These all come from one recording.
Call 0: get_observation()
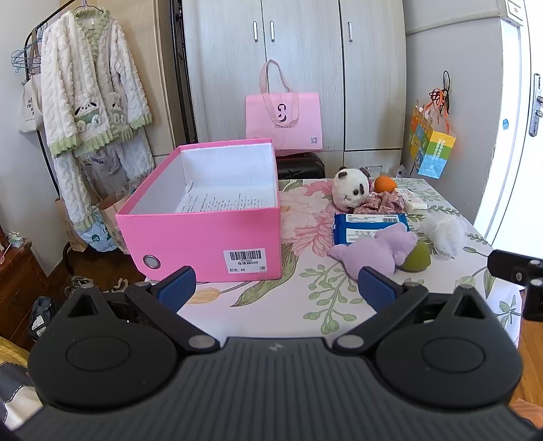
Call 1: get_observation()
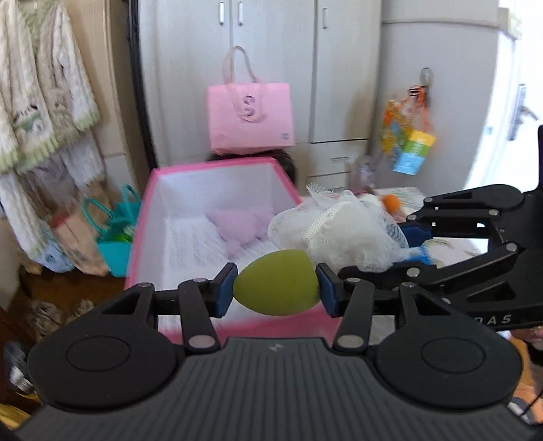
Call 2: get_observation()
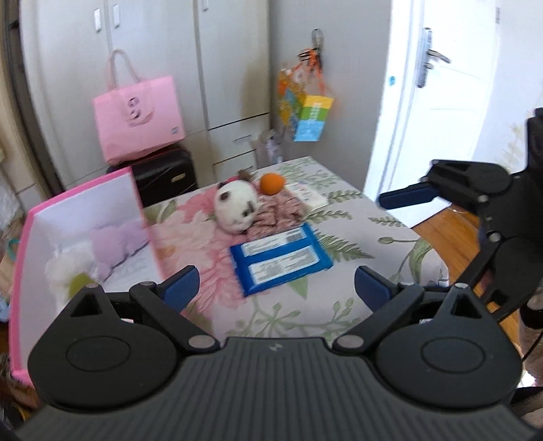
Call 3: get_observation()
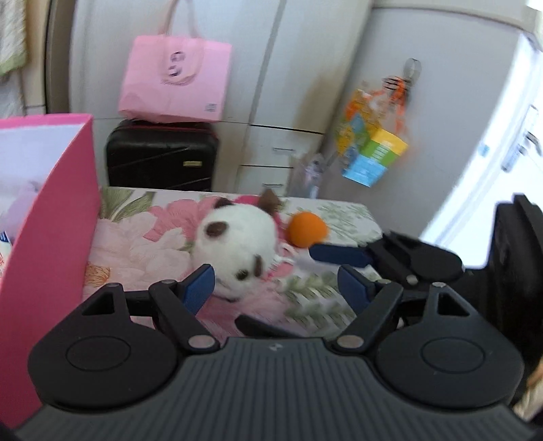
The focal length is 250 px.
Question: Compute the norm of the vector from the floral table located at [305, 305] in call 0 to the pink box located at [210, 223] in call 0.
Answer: 5.7 inches

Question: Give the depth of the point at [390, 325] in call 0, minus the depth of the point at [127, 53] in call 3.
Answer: -21.2 inches

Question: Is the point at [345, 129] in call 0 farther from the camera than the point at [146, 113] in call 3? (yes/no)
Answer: yes

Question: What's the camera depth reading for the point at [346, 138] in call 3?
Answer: 30.7 inches

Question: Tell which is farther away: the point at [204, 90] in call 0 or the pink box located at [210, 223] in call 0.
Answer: the point at [204, 90] in call 0

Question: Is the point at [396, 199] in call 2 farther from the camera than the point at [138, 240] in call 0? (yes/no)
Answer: no

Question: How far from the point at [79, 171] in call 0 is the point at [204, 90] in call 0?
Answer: 25.6 inches

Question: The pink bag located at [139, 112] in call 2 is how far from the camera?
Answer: 30.0 inches

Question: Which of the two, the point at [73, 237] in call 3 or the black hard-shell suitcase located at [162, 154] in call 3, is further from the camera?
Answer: the black hard-shell suitcase located at [162, 154] in call 3

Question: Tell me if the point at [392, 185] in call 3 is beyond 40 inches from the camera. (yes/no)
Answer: no

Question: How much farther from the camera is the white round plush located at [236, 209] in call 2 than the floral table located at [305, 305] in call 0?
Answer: 3.2 inches

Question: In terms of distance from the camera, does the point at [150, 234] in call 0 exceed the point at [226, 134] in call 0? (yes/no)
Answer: no

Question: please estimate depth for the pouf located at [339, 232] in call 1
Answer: 5.7 inches

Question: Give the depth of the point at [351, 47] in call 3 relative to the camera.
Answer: 32.5 inches

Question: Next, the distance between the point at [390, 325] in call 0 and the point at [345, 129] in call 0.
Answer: 47.7 inches

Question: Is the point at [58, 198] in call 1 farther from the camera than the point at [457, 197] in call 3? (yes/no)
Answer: yes

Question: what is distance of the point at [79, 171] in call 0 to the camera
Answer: 31.4 inches

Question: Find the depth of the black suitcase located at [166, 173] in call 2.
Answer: 33.1 inches

